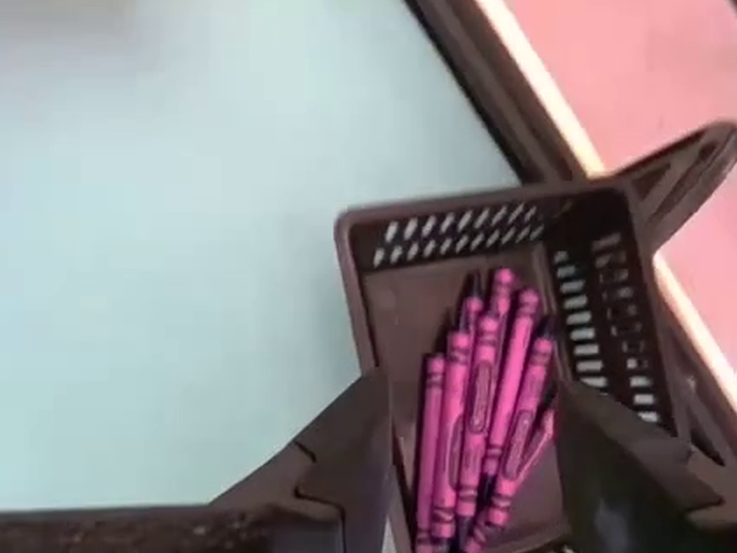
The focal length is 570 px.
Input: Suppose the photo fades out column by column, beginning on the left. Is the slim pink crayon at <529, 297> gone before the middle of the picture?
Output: No
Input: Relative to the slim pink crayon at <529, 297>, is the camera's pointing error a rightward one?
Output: No
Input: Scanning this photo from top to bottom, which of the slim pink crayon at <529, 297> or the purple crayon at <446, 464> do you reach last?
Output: The purple crayon
